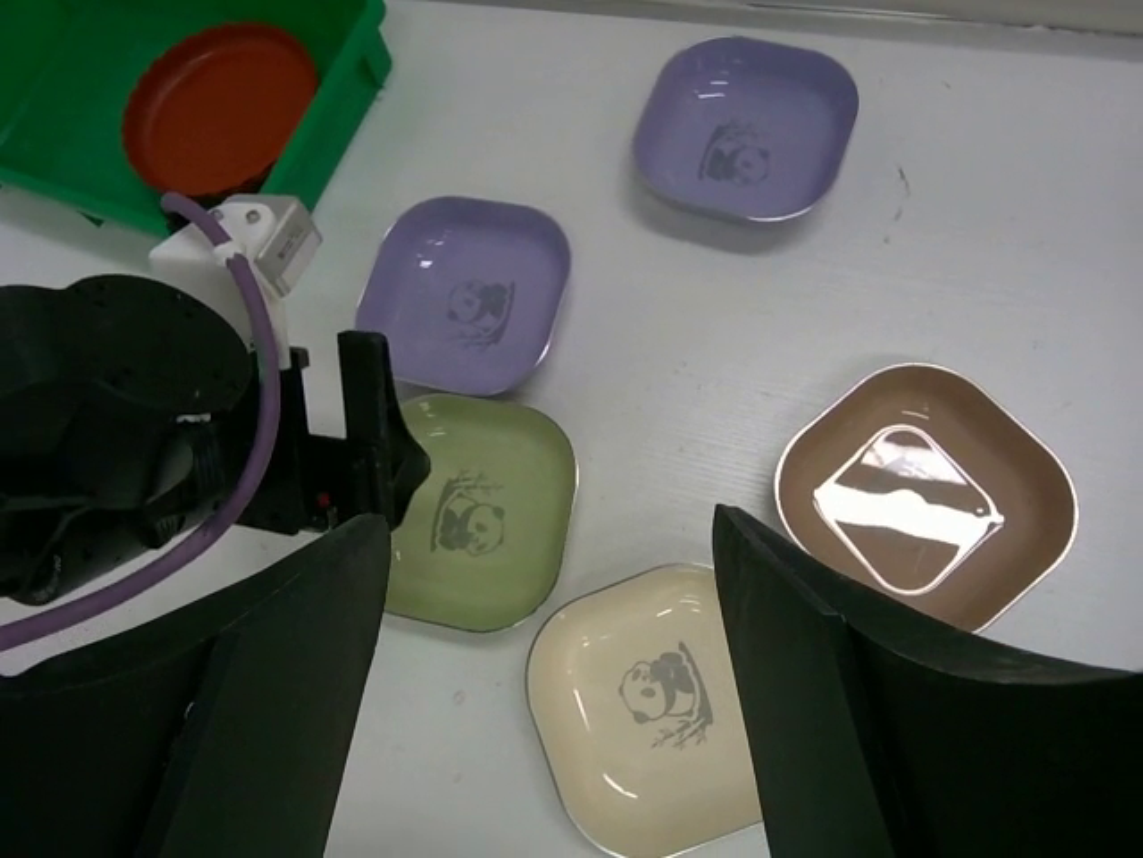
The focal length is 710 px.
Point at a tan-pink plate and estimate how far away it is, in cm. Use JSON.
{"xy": [918, 490], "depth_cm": 42.8}
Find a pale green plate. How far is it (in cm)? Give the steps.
Pixel: (477, 544)
Endpoints: (474, 630), (493, 401)
Span in the image = sqrt((493 - 474)^2 + (630 - 401)^2) = 230 px
Actual span ≈ 14.7 cm
Distance = focal length * actual span / span in the image = 710 * 14.7 / 230 = 45.4 cm
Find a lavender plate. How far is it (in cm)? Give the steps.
Pixel: (461, 295)
Endpoints: (374, 268), (555, 318)
Span in the image = sqrt((555 - 374)^2 + (318 - 268)^2) = 188 px
Actual span ≈ 13.5 cm
Distance = focal length * actual span / span in the image = 710 * 13.5 / 188 = 51.0 cm
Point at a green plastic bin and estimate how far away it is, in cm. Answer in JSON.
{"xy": [74, 54], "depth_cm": 65.5}
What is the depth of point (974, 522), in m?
0.417
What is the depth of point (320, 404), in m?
0.514
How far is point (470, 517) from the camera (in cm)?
47.0
